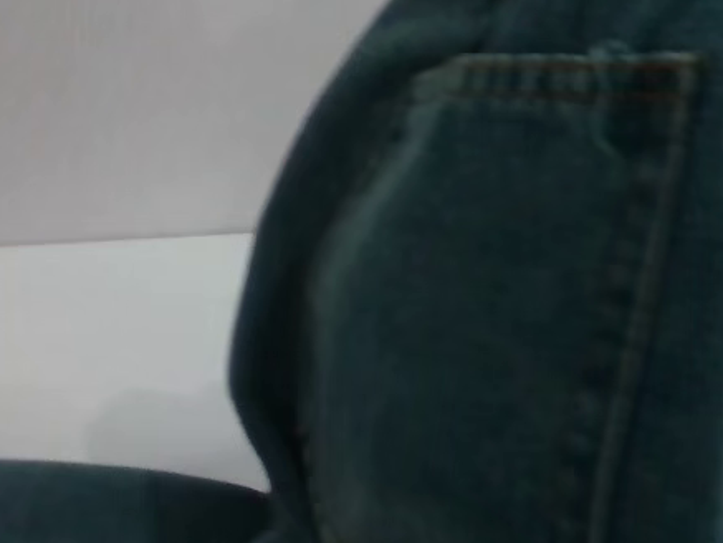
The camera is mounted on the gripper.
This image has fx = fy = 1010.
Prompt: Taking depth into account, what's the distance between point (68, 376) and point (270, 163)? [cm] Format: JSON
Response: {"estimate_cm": 27.0}

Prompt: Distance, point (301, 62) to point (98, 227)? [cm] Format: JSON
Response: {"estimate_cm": 15.2}

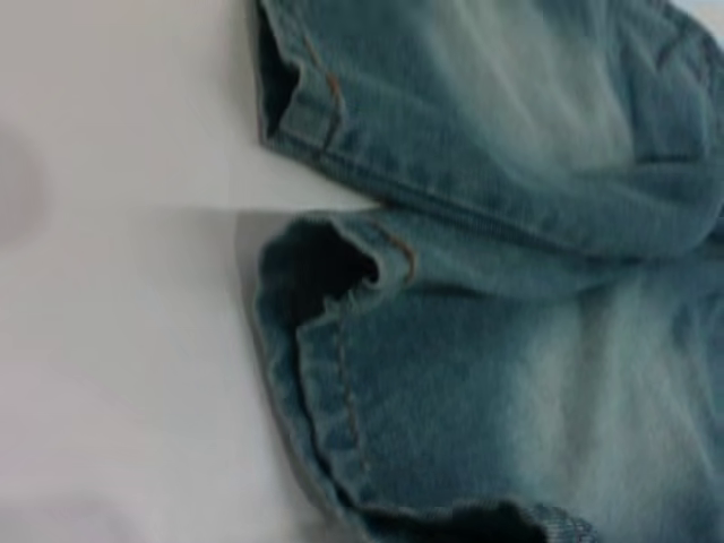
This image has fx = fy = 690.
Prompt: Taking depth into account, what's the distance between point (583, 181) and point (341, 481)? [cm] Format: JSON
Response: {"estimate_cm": 18.4}

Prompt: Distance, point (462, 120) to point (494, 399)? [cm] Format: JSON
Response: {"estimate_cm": 11.5}

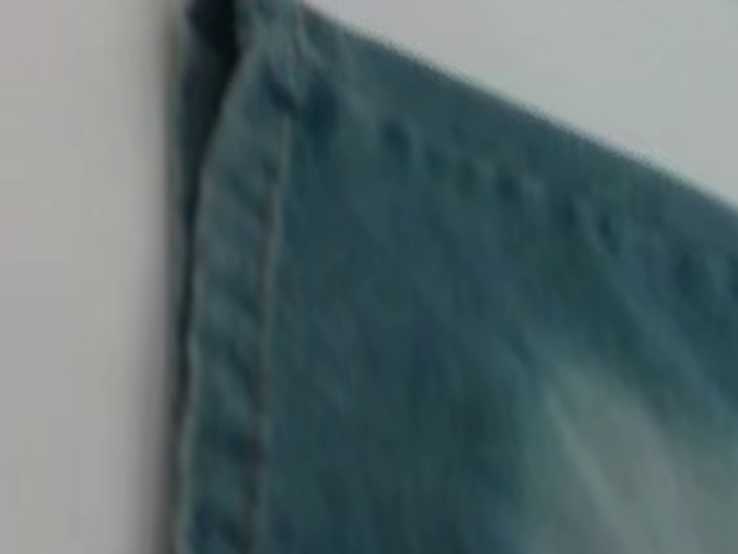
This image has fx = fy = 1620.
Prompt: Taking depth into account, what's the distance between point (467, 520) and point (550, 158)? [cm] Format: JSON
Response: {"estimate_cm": 11.5}

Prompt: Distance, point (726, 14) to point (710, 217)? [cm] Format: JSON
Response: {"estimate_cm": 10.9}

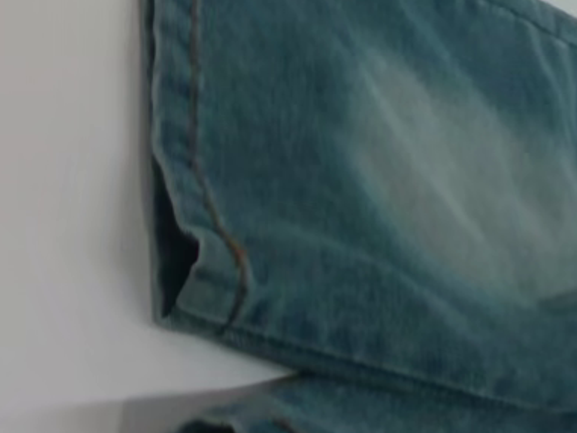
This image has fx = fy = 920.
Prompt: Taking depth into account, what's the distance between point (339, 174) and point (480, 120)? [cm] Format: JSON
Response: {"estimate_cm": 10.6}

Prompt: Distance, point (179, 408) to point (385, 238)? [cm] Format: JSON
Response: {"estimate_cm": 11.1}

